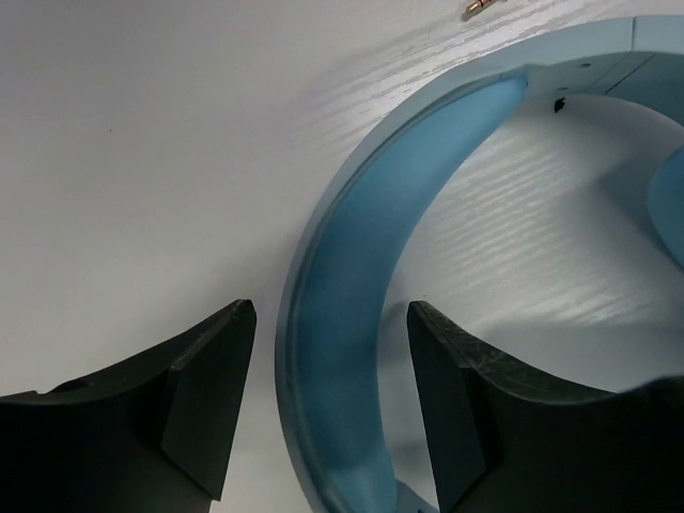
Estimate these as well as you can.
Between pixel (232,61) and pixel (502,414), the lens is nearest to pixel (502,414).
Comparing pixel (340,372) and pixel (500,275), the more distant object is pixel (500,275).
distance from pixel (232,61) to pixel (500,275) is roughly 120 mm
